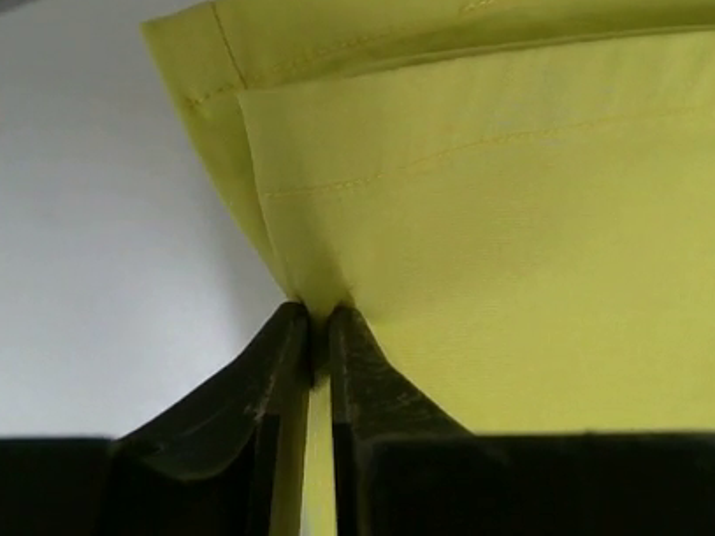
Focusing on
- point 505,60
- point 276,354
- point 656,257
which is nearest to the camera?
point 276,354

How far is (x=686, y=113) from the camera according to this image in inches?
6.42

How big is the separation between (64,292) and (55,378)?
3.2 cm

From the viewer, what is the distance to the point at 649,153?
0.168 m

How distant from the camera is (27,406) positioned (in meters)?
0.229

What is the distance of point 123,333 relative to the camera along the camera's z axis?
21.7 centimetres

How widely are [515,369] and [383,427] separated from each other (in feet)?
0.377

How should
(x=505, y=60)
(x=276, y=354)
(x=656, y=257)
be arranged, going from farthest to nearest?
1. (x=656, y=257)
2. (x=505, y=60)
3. (x=276, y=354)

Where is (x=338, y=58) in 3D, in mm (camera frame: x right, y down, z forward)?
(-5, -49, 159)

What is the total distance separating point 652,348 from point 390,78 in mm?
105

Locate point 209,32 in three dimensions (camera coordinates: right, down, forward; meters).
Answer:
(-0.035, -0.056, 0.161)

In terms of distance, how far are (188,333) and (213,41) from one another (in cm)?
9.5

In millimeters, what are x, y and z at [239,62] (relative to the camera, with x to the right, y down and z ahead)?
(-28, -49, 162)

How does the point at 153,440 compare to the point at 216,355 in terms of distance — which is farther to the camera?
the point at 216,355

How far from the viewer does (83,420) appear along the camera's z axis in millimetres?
230

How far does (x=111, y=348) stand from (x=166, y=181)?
6.0 centimetres

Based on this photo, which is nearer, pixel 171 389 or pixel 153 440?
pixel 153 440

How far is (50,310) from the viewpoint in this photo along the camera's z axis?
0.214 m

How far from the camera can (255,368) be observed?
10.5 cm

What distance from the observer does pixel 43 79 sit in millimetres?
187

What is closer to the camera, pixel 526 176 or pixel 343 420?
pixel 343 420

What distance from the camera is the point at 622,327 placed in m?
0.187

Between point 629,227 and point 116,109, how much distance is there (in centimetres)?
14.2
